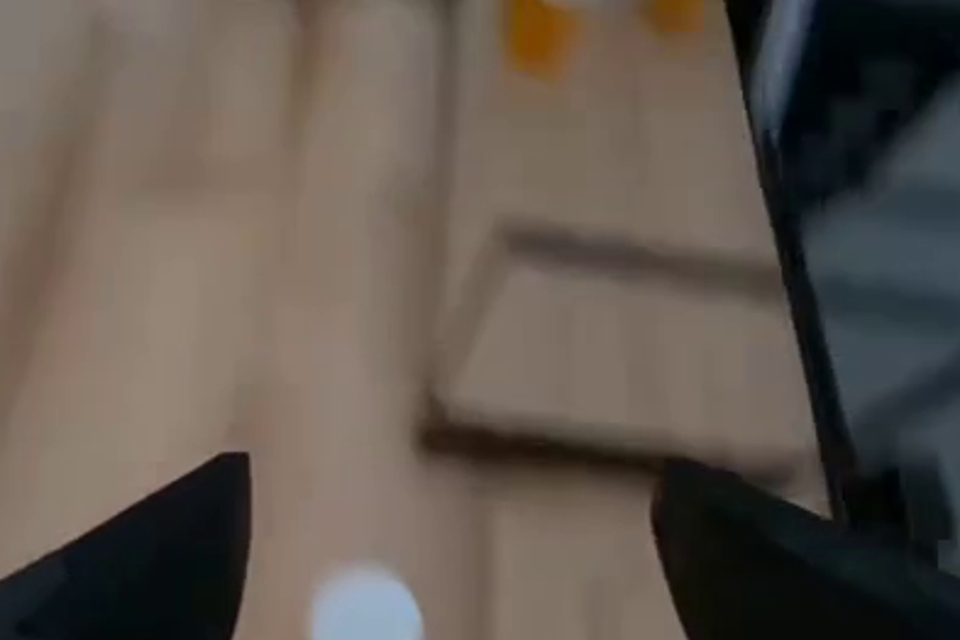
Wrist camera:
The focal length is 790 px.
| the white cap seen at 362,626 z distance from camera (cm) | 31.3 |
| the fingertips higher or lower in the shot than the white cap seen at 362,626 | higher |
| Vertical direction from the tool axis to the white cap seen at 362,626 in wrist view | down |
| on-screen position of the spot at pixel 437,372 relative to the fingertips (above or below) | above |
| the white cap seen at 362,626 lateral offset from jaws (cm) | left 2.4 |
